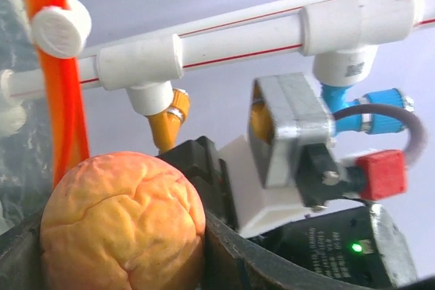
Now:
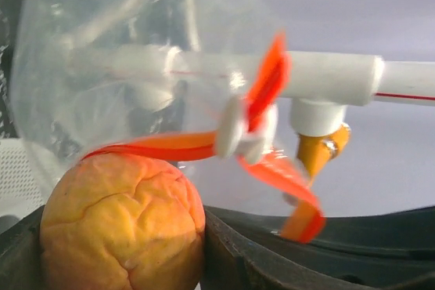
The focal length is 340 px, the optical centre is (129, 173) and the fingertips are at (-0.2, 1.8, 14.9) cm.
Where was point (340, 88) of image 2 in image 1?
[156, 70]
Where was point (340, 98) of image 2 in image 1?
[160, 77]
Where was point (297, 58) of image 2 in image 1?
[113, 54]
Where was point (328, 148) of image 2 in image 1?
[175, 116]
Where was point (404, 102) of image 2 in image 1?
[204, 67]
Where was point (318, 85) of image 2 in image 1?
[138, 72]
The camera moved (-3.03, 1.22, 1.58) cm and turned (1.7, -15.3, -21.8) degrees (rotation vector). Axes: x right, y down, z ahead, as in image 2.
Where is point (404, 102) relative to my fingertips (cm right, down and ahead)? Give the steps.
Same point in image 1: (204, 67)
Lens distortion: small
With the camera's turn undone = (204, 67) rotated by (-1.7, 15.3, 21.8) degrees = (342, 124)
Parallax in x = 342 − 404 = -62 px
Pixels from centre = 342 − 129 = 213 px
Depth = (focal length × move right − pixels from centre × move ahead) ÷ parallax = (340 × (-3.03) − 213 × 1.58) ÷ (-62) = (-1030.2 − 336.54) ÷ (-62) = -1366.74 ÷ (-62) = 22.0 cm
Right of the camera ≈ 18.1 cm
Down from the camera ≈ -4.7 cm
From the fingertips = (right, down, depth) − fingertips = (18.1, -4.7, 22.0) − (-0.2, 1.8, 14.9) = (18.3, -6.5, 7.1) cm
Would the fingertips close on that exact spot? no
